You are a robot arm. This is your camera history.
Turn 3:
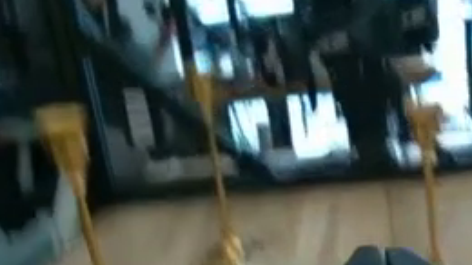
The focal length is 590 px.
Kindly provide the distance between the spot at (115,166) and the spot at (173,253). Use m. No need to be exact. 0.23 meters
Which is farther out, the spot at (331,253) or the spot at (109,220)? The spot at (109,220)
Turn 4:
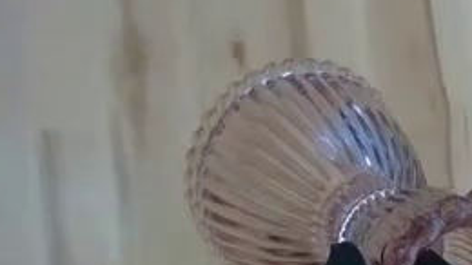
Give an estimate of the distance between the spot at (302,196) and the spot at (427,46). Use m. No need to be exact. 0.31 meters
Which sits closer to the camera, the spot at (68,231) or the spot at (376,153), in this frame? The spot at (376,153)
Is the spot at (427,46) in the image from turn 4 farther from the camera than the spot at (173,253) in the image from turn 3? No
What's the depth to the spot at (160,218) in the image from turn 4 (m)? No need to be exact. 0.39 meters
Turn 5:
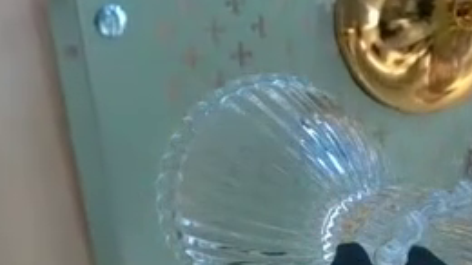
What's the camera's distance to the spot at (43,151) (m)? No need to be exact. 0.32 meters
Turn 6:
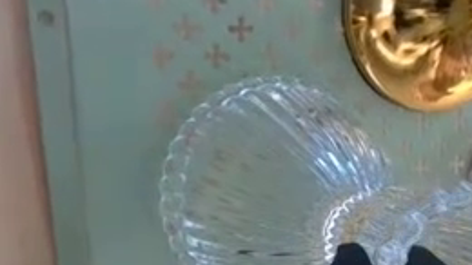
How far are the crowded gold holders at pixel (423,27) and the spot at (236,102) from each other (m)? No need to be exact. 0.07 meters
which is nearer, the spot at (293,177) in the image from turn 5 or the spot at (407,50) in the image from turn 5 The spot at (293,177) in the image from turn 5
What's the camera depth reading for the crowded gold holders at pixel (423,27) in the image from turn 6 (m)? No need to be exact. 0.18 meters
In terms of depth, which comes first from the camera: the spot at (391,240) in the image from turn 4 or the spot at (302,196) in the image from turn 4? The spot at (391,240) in the image from turn 4
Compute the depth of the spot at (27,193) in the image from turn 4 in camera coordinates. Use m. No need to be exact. 0.38 meters
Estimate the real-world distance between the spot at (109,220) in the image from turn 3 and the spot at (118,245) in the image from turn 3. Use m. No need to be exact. 0.09 meters
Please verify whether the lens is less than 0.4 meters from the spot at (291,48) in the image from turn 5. Yes
